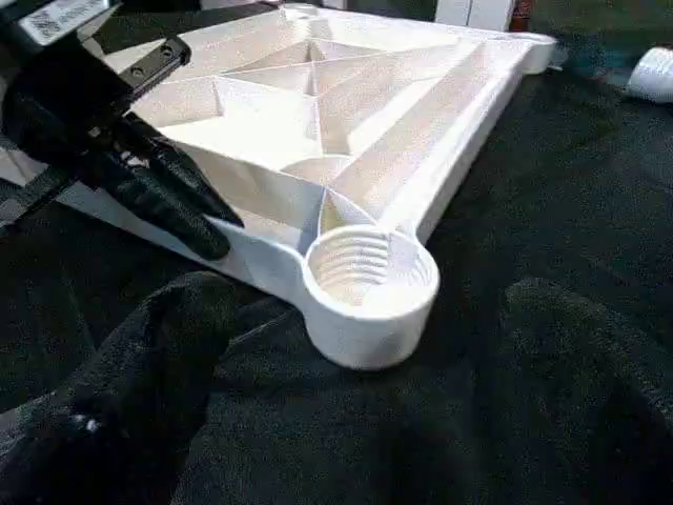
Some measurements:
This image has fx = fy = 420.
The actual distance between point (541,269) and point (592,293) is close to 3cm.
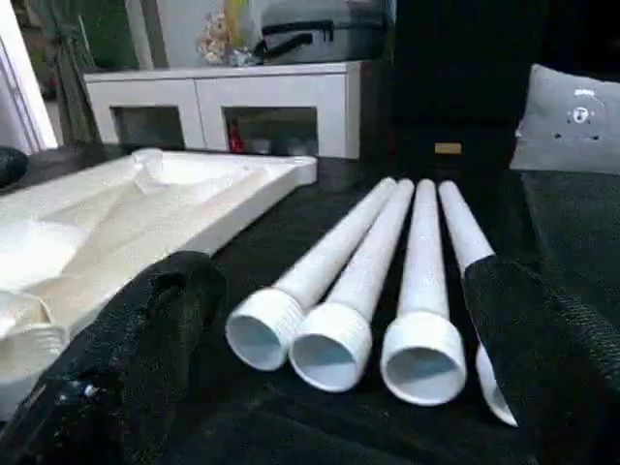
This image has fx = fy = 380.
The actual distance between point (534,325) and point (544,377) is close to 1cm.
